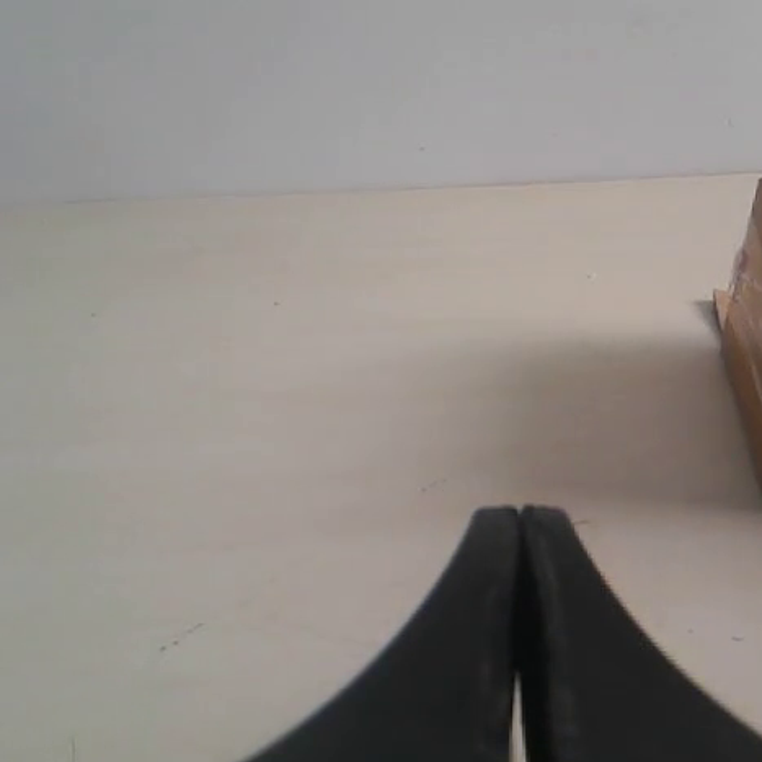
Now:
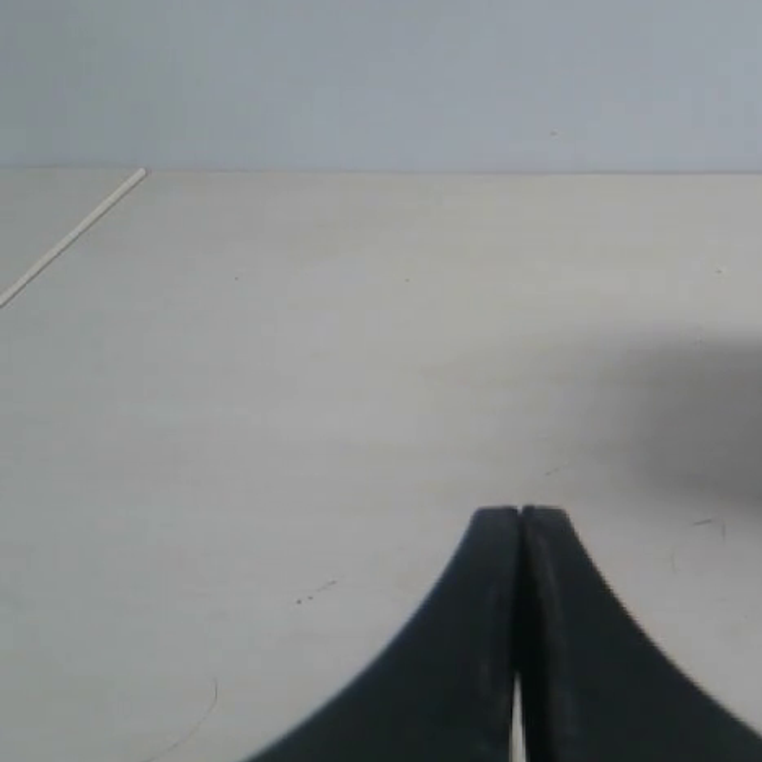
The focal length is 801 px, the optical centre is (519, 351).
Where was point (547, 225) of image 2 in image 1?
[420, 240]
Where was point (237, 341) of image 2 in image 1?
[92, 380]
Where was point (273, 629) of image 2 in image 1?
[135, 679]
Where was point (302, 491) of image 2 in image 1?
[165, 532]
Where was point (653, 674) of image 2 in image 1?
on the gripper
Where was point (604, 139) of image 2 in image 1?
[473, 151]
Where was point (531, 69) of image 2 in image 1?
[393, 84]
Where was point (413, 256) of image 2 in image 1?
[282, 279]
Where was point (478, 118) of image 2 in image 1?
[344, 135]
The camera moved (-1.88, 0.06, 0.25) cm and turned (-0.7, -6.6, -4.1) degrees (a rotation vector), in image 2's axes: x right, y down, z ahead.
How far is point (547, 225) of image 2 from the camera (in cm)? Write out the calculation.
Same point in image 1: (420, 240)
Lens distortion: small
Corrected for the turn = (420, 240) rotated by (0.7, 6.6, 4.1) degrees = (521, 227)
Parallax in x = 521 - 547 = -26 px
Pixels from centre = 521 - 519 = 2 px
Depth = (focal length · move right - pixels from centre · move ahead) / parallax = (801 · (-1.88) - 2 · 0.25) / (-26) = (-1505.88 - 0.5) / (-26) = -1506.38 / (-26) = 57.9 cm
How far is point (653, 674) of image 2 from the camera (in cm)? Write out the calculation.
Same point in image 1: it moves with the camera, so can't triangulate
Depth by eye ≈ 7.4 cm
